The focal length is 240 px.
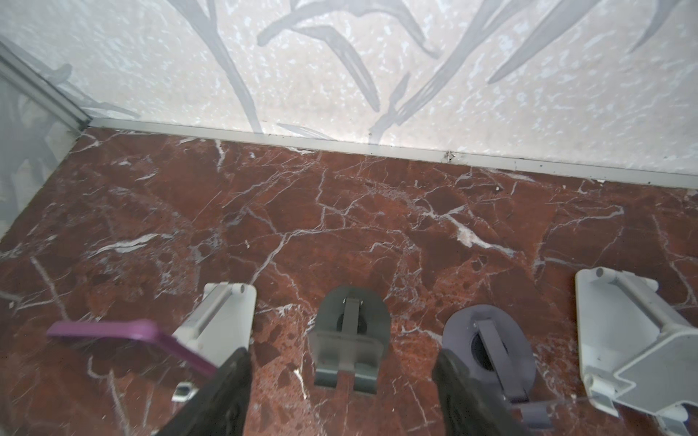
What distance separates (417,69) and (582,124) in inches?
8.36

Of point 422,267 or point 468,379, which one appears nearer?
point 468,379

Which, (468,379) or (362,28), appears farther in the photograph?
(362,28)

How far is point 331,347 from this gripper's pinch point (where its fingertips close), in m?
0.110

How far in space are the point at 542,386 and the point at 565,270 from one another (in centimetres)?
11.9

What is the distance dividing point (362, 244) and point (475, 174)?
0.587ft

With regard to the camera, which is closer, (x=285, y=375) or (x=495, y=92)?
(x=285, y=375)

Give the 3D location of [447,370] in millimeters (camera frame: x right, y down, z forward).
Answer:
(37, 48, 84)

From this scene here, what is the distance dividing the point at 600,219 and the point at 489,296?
6.56 inches

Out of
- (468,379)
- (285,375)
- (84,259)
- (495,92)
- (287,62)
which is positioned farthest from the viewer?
(84,259)

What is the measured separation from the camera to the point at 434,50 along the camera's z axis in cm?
26.8

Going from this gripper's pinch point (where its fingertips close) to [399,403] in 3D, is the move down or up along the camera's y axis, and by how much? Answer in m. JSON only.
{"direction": "down", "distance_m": 0.117}

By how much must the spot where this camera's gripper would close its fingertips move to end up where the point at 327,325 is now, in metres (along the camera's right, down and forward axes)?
(-0.013, 0.061, 0.181)

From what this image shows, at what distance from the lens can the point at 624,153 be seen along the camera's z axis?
0.318 meters

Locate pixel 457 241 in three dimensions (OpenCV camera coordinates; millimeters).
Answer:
(143, 25, 300)

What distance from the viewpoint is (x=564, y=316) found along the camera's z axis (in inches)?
10.04

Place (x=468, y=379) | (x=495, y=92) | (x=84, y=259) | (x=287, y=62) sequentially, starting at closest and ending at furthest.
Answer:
(x=468, y=379), (x=495, y=92), (x=287, y=62), (x=84, y=259)

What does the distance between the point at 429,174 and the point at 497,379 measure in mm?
230

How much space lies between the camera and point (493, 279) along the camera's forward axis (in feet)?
0.908

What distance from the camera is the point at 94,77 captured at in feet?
1.342

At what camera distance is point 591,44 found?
234mm

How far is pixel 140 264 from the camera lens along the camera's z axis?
1.091 ft

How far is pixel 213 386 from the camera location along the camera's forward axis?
7.4 cm

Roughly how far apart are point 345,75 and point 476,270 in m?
0.275

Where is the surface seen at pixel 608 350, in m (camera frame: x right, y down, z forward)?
(0.253, 0.116, 0.232)

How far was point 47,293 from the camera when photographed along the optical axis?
1.083 feet

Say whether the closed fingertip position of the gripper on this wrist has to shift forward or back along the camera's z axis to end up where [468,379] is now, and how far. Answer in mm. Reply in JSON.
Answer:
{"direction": "back", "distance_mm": 20}
